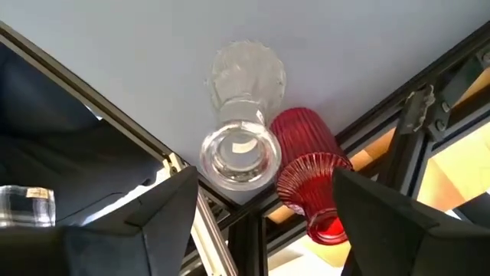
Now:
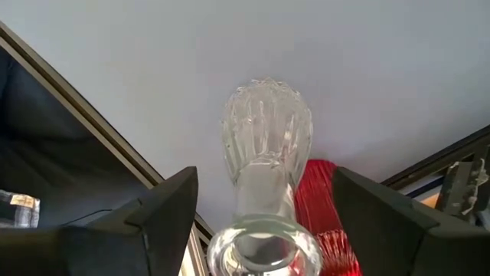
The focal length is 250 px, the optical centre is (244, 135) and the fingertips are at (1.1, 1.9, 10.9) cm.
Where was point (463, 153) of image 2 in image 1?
[418, 84]
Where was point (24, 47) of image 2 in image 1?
[23, 40]
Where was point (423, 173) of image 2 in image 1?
[386, 107]
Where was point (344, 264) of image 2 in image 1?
[316, 175]
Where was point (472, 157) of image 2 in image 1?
[425, 86]
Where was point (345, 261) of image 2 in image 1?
[317, 173]
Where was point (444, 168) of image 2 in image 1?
[403, 99]
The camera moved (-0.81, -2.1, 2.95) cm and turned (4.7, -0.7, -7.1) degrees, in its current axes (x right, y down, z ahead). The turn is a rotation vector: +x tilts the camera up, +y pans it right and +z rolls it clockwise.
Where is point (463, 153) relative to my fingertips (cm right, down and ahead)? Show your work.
In image 1: (418, 84)
Lens distortion: small
With the camera's turn undone = (418, 84) rotated by (-4.7, 0.7, 7.1) degrees = (425, 127)
Parallax in x = 425 - 463 = -38 px
Pixels from centre = 425 - 244 = 181 px
Depth = (focal length * move right - pixels from centre * move ahead) / parallax = (250 * (-0.81) - 181 * 2.95) / (-38) = (-202.5 - 533.95) / (-38) = -736.45 / (-38) = 19.4 cm
Right of the camera ≈ 17.2 cm
Down from the camera ≈ 1.4 cm
From the fingertips = (right, down, depth) - fingertips = (17.2, 1.4, 19.4) - (1.1, 1.9, 10.9) = (16.1, -0.5, 8.5) cm
Would closing now pinch that exact spot? no
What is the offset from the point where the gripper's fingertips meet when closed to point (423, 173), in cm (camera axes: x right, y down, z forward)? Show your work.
In image 1: (386, 107)
Lens distortion: small
With the camera's turn undone = (386, 107) rotated by (-4.7, 0.7, 7.1) degrees = (391, 145)
Parallax in x = 391 - 423 = -32 px
Pixels from centre = 391 - 244 = 147 px
Depth = (focal length * move right - pixels from centre * move ahead) / parallax = (250 * (-0.81) - 147 * 2.95) / (-32) = (-202.5 - 433.65) / (-32) = -636.15 / (-32) = 19.9 cm
Right of the camera ≈ 14.4 cm
Down from the camera ≈ 3.0 cm
From the fingertips = (right, down, depth) - fingertips = (14.4, 3.0, 19.9) - (1.1, 1.9, 10.9) = (13.3, 1.1, 9.0) cm
Would closing now pinch that exact spot? no
